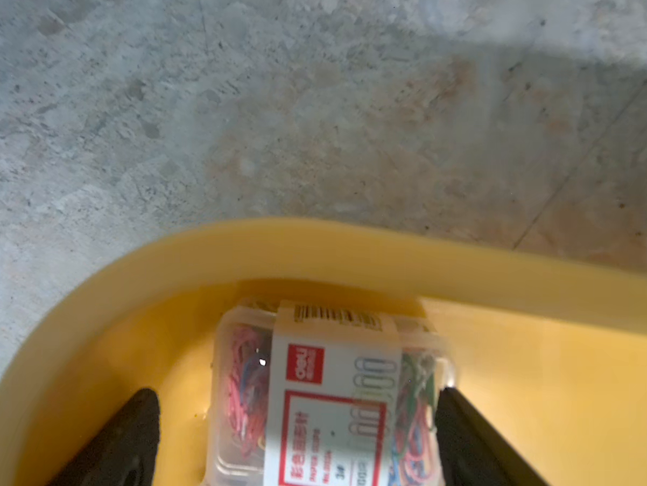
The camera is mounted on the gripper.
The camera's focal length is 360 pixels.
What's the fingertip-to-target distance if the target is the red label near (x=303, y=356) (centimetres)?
Looks like 1.0 centimetres.

